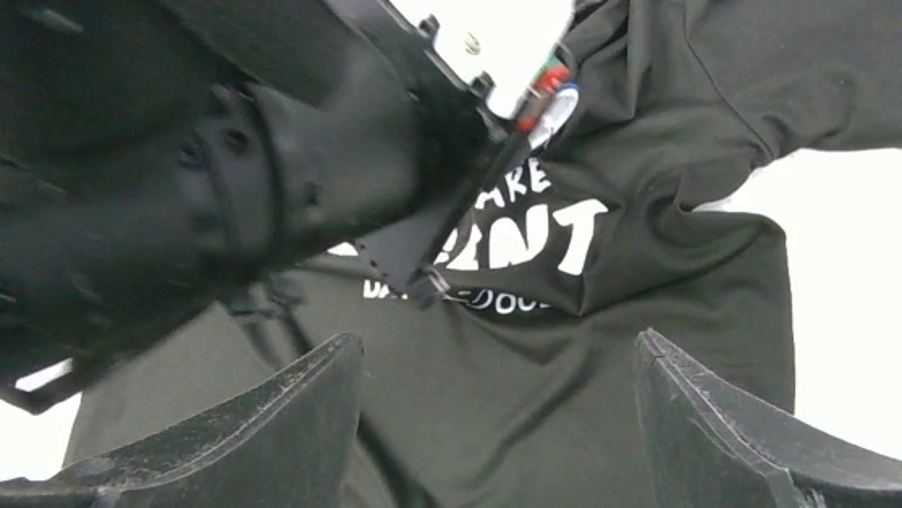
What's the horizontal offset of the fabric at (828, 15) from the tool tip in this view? Maybe 6.4 inches to the right.
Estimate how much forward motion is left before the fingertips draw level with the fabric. Around 8.6 inches forward.
